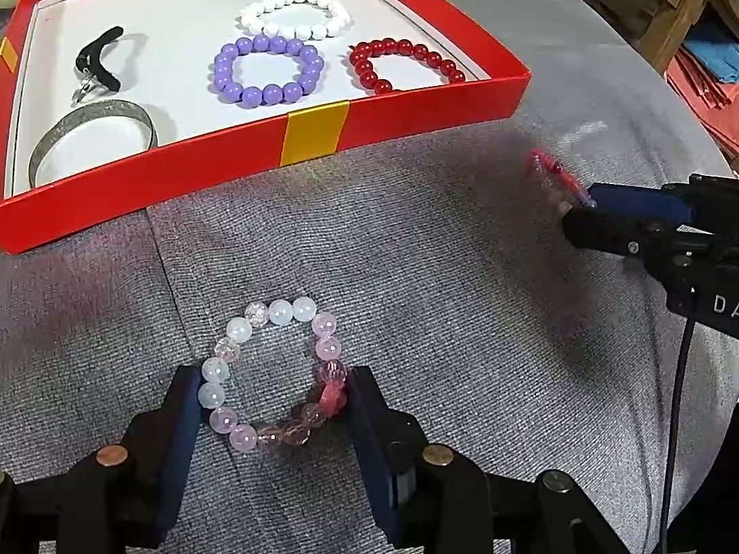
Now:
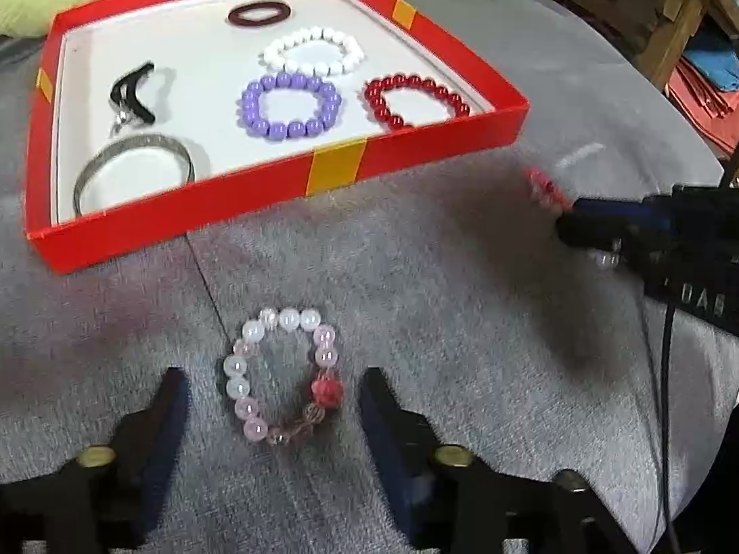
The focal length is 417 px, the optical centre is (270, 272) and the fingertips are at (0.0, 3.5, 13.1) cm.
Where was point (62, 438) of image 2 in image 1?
[7, 438]
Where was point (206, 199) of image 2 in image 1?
[167, 168]
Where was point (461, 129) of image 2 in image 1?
[454, 96]
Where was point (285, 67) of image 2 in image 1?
[264, 30]
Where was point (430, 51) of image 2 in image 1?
[422, 18]
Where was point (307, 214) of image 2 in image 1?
[281, 186]
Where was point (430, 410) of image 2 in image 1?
[416, 410]
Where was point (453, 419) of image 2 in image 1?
[442, 421]
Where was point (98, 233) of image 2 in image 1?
[48, 207]
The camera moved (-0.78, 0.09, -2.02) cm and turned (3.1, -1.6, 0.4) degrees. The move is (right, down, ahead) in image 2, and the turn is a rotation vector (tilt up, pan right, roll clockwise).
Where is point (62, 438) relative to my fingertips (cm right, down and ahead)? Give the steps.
Match in image 1: (7, 438)
Lens distortion: too large to triangulate
Depth ≈ 12.9 cm
Right of the camera ≈ -7.5 cm
Down from the camera ≈ 6.1 cm
Offset = (right, down, depth) − fingertips = (-7.5, 6.1, 12.9) − (0.0, 3.5, 13.1) = (-7.5, 2.6, -0.2) cm
Would closing now pinch that exact spot? no
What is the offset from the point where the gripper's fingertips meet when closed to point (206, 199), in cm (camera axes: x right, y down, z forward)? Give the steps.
Match in image 1: (167, 168)
Lens distortion: too large to triangulate
Depth ≈ 16.8 cm
Right of the camera = (x − centre x) × depth / focal length = (206 − 270) × 16.8 / 417 = -2.6 cm
Down from the camera = (y − centre y) × depth / focal length = (199 − 272) × 16.8 / 417 = -2.9 cm
Offset = (right, down, depth) − fingertips = (-2.6, -2.9, 16.8) − (0.0, 3.5, 13.1) = (-2.6, -6.4, 3.7) cm
Would closing now pinch that exact spot? no
